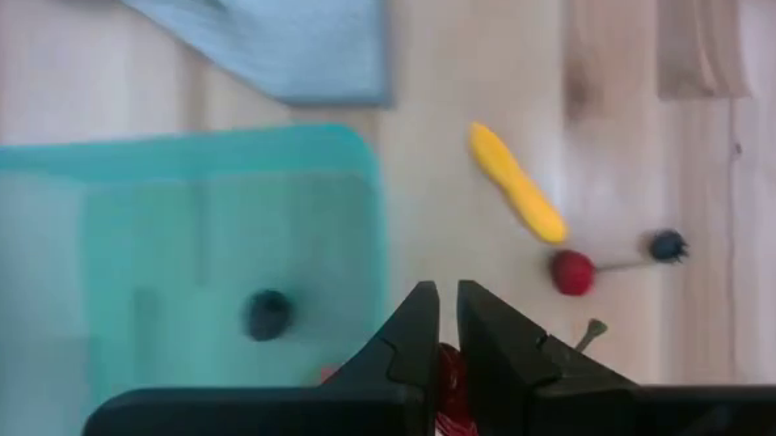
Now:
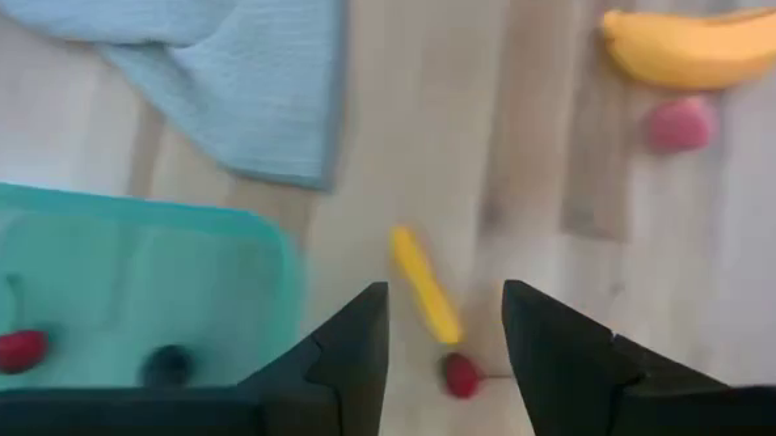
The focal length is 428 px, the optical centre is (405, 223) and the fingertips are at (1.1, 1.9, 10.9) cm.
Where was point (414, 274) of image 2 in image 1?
[500, 171]
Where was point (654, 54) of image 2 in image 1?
out of view
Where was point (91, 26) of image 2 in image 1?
out of view
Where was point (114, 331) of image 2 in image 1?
[206, 287]
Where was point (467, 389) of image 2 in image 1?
[579, 287]
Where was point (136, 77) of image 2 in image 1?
[165, 18]
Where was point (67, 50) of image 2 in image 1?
[88, 5]
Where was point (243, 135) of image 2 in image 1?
[289, 55]
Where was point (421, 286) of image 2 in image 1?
[509, 183]
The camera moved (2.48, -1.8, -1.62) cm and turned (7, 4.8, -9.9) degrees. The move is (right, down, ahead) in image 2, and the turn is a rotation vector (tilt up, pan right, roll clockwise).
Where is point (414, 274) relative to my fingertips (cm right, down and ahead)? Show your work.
In image 1: (500, 171)
Lens distortion: small
Corrected for the turn = (500, 171) rotated by (-7, -4.8, 9.9) degrees = (466, 237)
Disparity in x = 466 − 414 = 52 px
Pixels from centre = 466 − 405 = 61 px
Depth = (focal length × move right − pixels from centre × move ahead) / disparity = (428 × 2.48 − 61 × (-1.62)) / 52 = (1061.44 − (-98.82)) / 52 = 1160.26 / 52 = 22.3 cm
Right of the camera = (x − centre x) × depth / focal length = (414 − 405) × 22.3 / 428 = 0.5 cm
Down from the camera = (y − centre y) × depth / focal length = (274 − 223) × 22.3 / 428 = 2.7 cm
From the fingertips = (right, down, depth) − fingertips = (0.5, 2.7, 22.3) − (1.1, 1.9, 10.9) = (-0.6, 0.8, 11.4) cm
Would the fingertips close on that exact spot? no
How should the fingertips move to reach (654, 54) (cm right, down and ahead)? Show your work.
In image 1: out of view, so can't triangulate
Depth ≈ 21.7 cm
Right of the camera ≈ 12.8 cm
Down from the camera ≈ -8.7 cm
From the fingertips = (right, down, depth) − fingertips = (12.8, -8.7, 21.7) − (1.1, 1.9, 10.9) = (11.7, -10.6, 10.8) cm
Would the fingertips close on that exact spot? no
